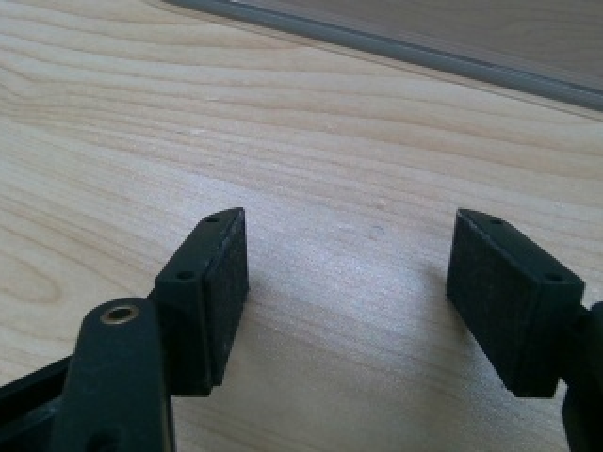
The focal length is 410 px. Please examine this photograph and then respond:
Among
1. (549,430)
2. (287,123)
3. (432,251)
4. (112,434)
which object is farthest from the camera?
(287,123)

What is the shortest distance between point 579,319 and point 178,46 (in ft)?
0.506

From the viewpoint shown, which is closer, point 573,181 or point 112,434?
point 112,434

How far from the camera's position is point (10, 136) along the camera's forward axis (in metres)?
0.136

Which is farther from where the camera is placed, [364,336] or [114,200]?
[114,200]

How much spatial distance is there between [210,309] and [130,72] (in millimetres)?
118

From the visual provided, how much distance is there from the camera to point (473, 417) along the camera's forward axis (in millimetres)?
90

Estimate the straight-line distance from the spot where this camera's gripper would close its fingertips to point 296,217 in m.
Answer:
0.017

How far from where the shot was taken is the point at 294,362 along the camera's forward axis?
0.320ft

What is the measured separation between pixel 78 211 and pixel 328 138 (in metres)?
0.078

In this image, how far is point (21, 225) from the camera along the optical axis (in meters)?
0.119

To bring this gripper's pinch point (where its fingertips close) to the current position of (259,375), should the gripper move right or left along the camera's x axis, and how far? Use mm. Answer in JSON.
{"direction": "left", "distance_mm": 23}

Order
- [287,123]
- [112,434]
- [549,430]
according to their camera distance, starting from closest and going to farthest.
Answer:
[112,434]
[549,430]
[287,123]

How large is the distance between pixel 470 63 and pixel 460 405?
0.117 meters

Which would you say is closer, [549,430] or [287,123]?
[549,430]

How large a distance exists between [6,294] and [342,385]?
8.9cm

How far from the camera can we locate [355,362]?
9.7 centimetres

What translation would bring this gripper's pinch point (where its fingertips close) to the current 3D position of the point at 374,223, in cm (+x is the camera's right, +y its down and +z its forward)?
(0.8, -0.7, 0.3)

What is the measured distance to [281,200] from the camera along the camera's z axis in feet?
0.394

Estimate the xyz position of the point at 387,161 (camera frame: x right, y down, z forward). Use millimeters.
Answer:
(27, -20, 126)

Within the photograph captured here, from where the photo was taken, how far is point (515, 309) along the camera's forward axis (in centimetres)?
6.8

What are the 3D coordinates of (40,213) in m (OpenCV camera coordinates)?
(-0.075, -0.004, 0.121)

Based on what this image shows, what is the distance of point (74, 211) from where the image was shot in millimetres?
121

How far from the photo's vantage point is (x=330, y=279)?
0.108 meters

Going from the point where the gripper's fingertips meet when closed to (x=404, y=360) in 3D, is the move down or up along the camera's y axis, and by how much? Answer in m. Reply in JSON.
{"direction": "down", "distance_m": 0.026}

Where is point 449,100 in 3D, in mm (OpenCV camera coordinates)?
(51, -43, 138)

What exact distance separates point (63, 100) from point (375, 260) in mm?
120
